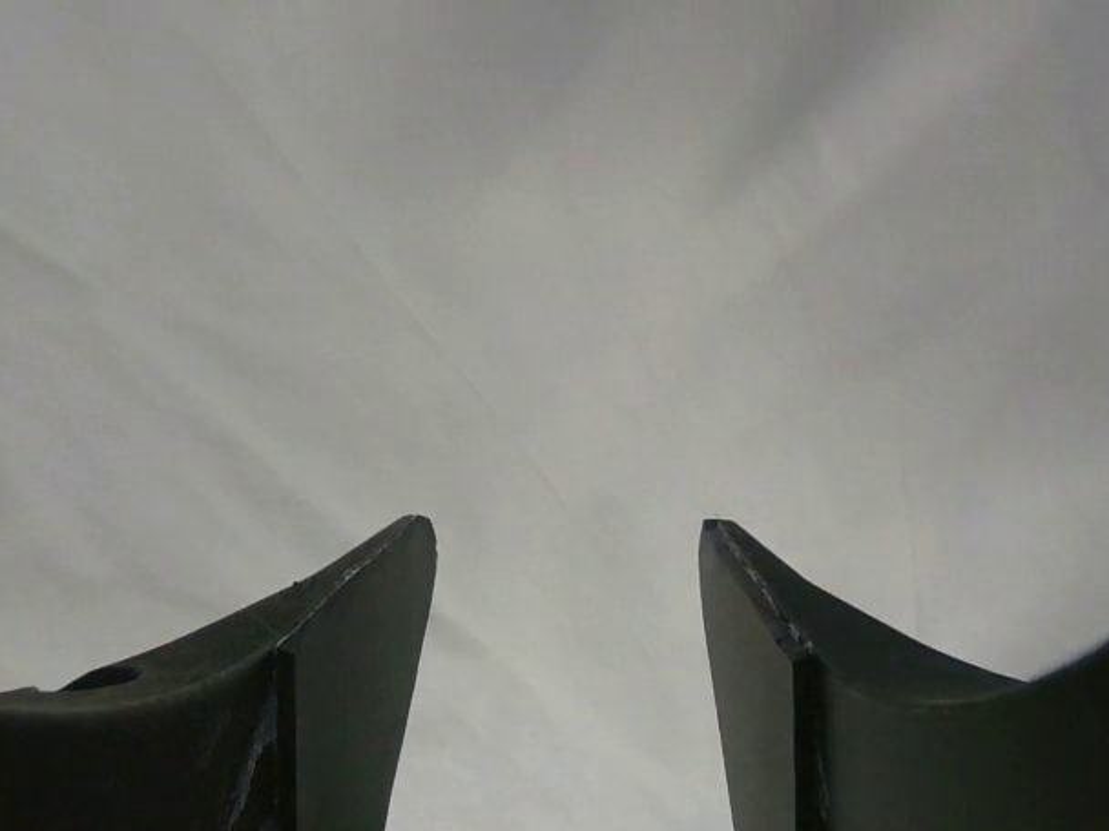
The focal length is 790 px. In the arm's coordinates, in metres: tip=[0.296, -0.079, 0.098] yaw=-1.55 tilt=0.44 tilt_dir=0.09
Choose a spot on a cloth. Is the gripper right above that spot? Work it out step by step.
Cloth: pixel (575, 274)
Going straight down, the gripper lands at: (590, 368)
Gap right in the image ≈ -0.003 m
Gap up in the image ≈ 0.027 m
Image right, in the arm's axes = (cos(yaw), sin(yaw)) = (cos(-1.55), sin(-1.55)) = (0.021, -1.000)
Image up, in the arm's axes = (-sin(yaw), cos(yaw)) = (1.000, 0.021)
Move = gap right · image right + gap up · image up = -0.003 · (0.021, -1.000) + 0.027 · (1.000, 0.021) = (0.027, 0.004) m
New position = tip + move = (0.296, -0.079) + (0.027, 0.004) = (0.323, -0.075) m
Length of the move = √(0.027² + 0.004²) = 0.027 m
Lined up (within 0.02 m)? 0.027 ≥ 0.02, so no
